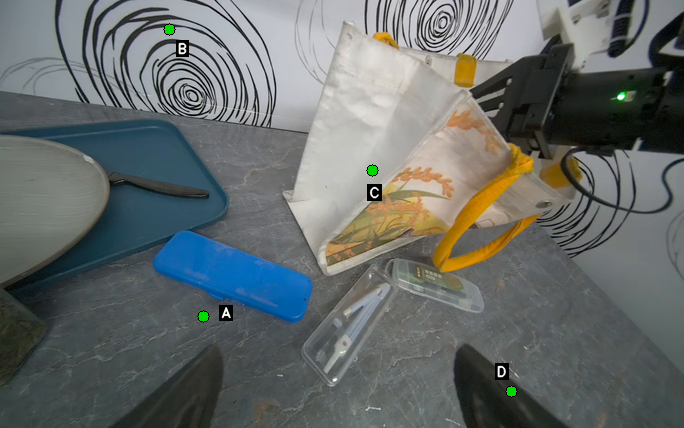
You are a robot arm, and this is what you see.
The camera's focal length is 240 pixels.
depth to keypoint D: 68 mm
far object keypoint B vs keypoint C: Keypoint B
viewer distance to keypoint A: 232 mm
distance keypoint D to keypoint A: 249 mm
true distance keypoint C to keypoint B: 399 mm
